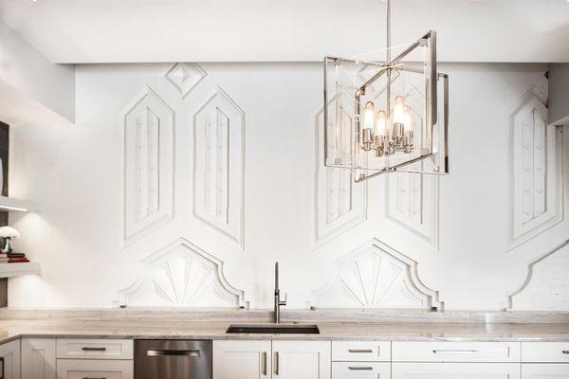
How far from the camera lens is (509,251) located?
3.63 m

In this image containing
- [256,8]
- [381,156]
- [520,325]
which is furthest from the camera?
[520,325]

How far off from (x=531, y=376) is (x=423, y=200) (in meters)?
1.23

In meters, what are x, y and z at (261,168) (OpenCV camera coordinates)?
(-0.16, -0.14, 3.70)

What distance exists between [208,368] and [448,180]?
1.96 meters

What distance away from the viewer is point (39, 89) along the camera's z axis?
3.26 metres

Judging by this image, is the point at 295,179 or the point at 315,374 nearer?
the point at 315,374

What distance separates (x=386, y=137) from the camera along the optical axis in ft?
6.09

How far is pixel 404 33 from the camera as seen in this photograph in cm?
300

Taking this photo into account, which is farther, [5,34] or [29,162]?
[29,162]

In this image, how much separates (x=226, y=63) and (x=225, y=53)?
1.31ft

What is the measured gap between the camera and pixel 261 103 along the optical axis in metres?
3.72

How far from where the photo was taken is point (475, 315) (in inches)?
140

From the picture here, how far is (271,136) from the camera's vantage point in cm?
371

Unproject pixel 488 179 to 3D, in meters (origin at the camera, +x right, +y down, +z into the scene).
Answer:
(1.37, -0.07, 3.67)

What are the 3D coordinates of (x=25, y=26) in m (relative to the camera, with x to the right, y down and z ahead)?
(-1.38, -0.87, 2.91)

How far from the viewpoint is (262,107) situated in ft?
12.2

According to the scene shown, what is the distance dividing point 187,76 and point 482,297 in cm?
248

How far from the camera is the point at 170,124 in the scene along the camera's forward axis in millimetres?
3744

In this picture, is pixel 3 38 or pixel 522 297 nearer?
pixel 3 38

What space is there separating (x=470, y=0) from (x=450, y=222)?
5.04 feet

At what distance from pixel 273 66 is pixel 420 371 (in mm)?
2149

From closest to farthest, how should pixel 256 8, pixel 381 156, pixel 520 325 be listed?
pixel 381 156 → pixel 256 8 → pixel 520 325
